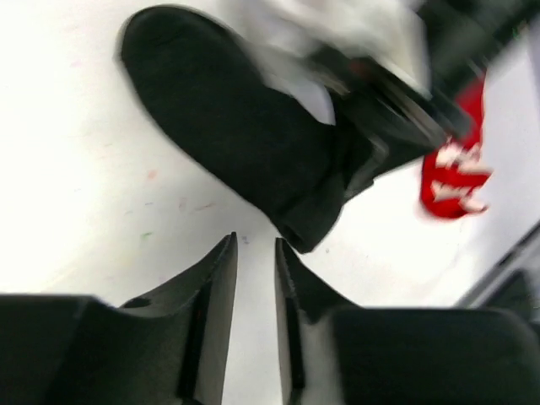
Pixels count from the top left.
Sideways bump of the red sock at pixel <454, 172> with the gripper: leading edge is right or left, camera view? right
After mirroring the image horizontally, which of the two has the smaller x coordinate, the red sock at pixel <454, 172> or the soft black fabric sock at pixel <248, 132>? the red sock
